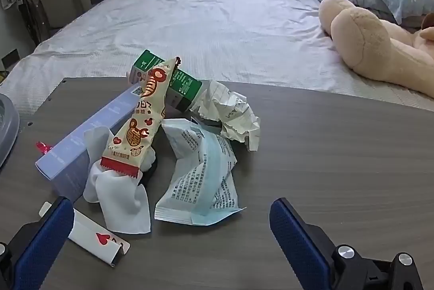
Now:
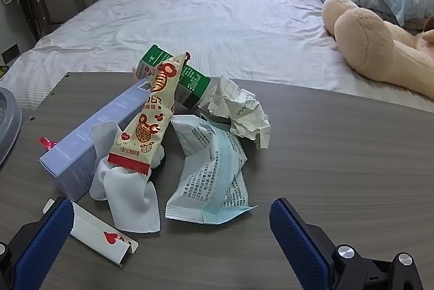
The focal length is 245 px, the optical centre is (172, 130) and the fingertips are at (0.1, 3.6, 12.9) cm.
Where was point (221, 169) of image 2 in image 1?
[209, 171]
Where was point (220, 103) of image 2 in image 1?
[210, 107]
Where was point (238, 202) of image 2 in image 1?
[227, 203]
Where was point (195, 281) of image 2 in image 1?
[188, 282]
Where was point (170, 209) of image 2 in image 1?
[159, 211]
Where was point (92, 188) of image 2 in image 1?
[86, 191]
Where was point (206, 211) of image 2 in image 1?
[194, 213]
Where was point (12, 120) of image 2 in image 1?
[10, 125]
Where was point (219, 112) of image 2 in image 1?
[209, 115]
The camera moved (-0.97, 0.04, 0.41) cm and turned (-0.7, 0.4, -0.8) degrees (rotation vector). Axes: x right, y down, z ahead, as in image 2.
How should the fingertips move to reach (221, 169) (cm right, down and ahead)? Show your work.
In image 1: (209, 171)
Lens distortion: small
Corrected for the turn = (209, 171) rotated by (0.7, -0.4, 0.8) degrees = (207, 168)
Parallax in x = 207 - 221 = -14 px
Pixels from centre = 207 - 172 = 35 px
Depth = (focal length × move right - pixels from centre × move ahead) / parallax = (245 × (-0.97) - 35 × 0.41) / (-14) = (-237.65 - 14.35) / (-14) = -252 / (-14) = 18.0 cm
Right of the camera = (x - centre x) × depth / focal length = (221 - 172) × 18.0 / 245 = 3.6 cm
Down from the camera = (y - centre y) × depth / focal length = (169 - 130) × 18.0 / 245 = 2.9 cm
Offset = (right, down, depth) - fingertips = (3.6, 2.9, 18.0) - (0.1, 3.6, 12.9) = (3.5, -0.7, 5.1) cm
If I closed now, would that point be between the fingertips? no
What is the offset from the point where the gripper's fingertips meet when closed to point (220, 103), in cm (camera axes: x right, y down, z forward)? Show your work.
In image 1: (210, 107)
Lens distortion: too large to triangulate
Estimated depth ≈ 22.2 cm
Right of the camera = (x - centre x) × depth / focal length = (220 - 172) × 22.2 / 245 = 4.3 cm
Down from the camera = (y - centre y) × depth / focal length = (103 - 130) × 22.2 / 245 = -2.4 cm
Offset = (right, down, depth) - fingertips = (4.3, -2.4, 22.2) - (0.1, 3.6, 12.9) = (4.2, -6.0, 9.3) cm
If I closed now, would that point be between the fingertips? no
